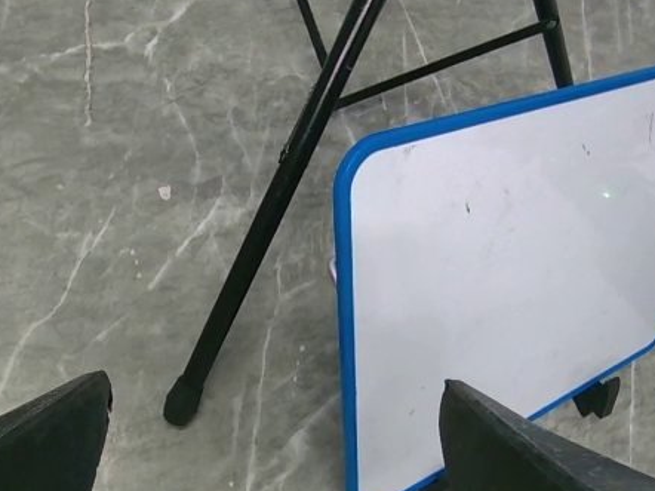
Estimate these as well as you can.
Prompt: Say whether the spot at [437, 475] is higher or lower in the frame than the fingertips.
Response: lower

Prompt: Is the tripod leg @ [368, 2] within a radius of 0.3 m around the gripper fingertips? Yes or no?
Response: yes

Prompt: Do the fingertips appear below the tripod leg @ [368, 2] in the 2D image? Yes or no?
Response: yes

